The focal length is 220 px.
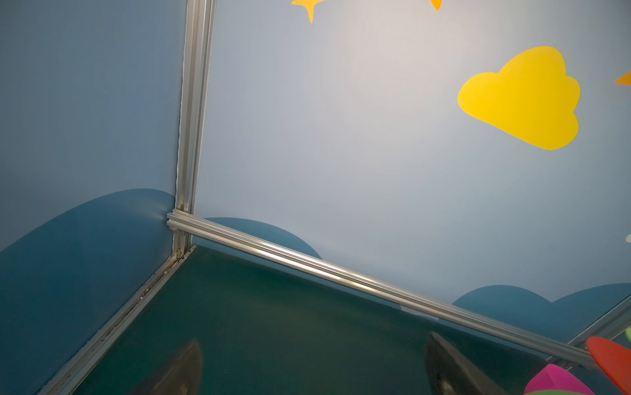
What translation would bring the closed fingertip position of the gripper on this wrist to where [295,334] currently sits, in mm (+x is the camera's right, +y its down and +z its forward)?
(-31, 175, 375)

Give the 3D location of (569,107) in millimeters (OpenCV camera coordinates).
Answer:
(477, -196, 411)

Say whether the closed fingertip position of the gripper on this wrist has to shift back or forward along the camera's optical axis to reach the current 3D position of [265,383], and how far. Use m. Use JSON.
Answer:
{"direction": "forward", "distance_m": 0.284}

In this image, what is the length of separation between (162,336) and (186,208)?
24.5 centimetres

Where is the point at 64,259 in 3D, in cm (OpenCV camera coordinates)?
(-31.5, 4.6, 28.3)

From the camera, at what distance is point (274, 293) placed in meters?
0.533

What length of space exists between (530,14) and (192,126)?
0.610 m

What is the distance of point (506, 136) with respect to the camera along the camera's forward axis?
437mm

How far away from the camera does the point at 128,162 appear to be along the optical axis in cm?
34.5

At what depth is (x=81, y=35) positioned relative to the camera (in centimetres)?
24.2

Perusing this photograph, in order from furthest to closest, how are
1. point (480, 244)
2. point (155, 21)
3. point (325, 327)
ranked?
1. point (480, 244)
2. point (325, 327)
3. point (155, 21)

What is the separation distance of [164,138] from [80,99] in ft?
0.497

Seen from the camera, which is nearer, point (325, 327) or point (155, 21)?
point (155, 21)

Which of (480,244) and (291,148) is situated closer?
(291,148)

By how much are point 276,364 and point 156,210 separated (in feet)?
1.183

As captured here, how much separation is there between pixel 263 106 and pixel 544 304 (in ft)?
2.907

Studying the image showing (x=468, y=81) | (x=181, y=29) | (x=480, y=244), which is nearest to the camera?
(x=181, y=29)

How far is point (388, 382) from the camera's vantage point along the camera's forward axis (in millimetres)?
460

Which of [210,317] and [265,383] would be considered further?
[210,317]

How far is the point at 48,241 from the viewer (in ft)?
0.852

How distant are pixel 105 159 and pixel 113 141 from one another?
0.088 feet

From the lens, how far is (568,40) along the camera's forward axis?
0.369 m

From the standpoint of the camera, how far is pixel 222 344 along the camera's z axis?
1.327 ft

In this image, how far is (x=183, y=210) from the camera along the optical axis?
1.657 feet

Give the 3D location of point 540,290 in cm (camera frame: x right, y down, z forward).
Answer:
(62.5, 17.5, 60.0)

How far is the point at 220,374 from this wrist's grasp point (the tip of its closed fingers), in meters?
0.363

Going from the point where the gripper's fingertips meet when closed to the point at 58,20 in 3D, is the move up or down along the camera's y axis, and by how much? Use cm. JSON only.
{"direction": "up", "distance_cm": 23.4}
